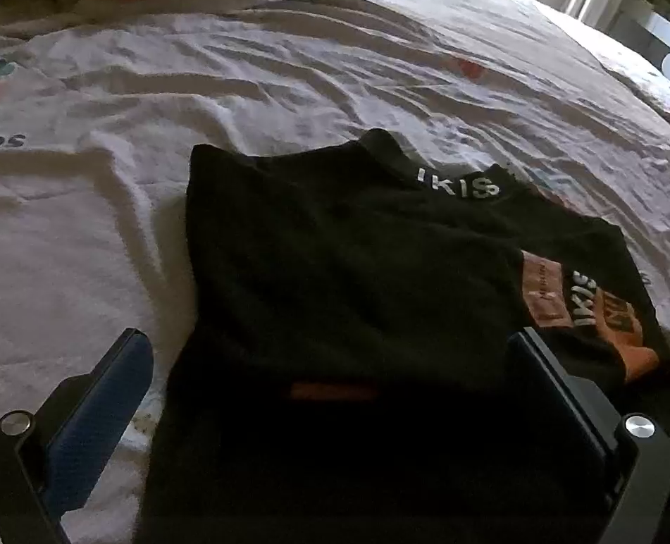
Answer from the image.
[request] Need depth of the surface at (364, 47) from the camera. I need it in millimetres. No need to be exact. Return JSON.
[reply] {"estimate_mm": 493}
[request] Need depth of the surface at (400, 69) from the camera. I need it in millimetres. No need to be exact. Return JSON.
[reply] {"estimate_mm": 481}
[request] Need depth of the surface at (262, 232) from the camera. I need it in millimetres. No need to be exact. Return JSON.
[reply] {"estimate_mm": 262}
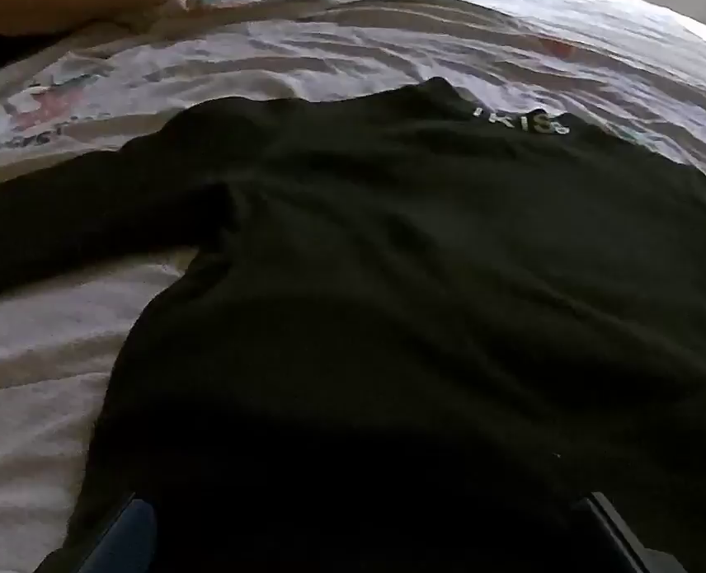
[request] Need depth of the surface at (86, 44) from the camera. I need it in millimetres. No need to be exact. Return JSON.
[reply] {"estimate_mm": 542}
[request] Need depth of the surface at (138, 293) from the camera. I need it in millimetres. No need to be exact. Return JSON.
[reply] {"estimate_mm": 253}
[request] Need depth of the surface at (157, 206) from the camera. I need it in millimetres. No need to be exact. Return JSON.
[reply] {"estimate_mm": 289}
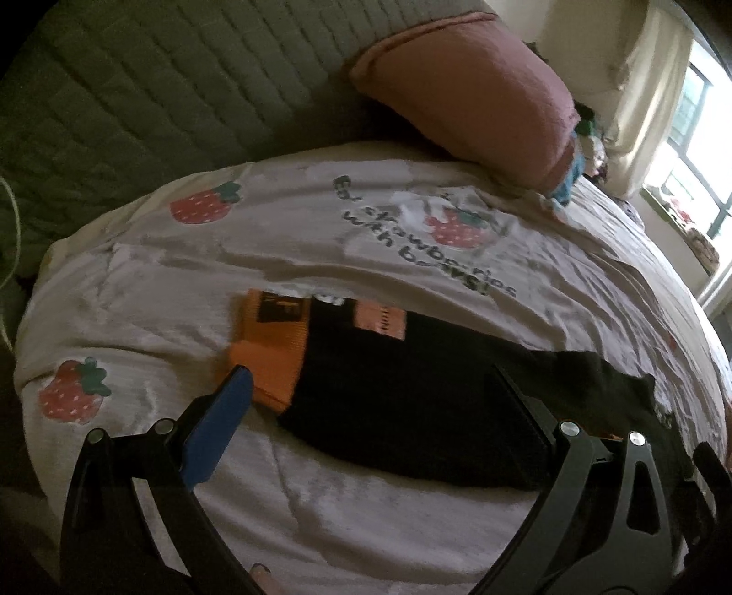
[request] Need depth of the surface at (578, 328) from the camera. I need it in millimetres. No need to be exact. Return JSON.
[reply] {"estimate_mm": 292}
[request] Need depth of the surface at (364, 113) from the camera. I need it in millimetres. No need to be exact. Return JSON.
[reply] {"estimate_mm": 470}
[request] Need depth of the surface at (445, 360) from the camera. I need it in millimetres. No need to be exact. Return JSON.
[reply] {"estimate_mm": 215}
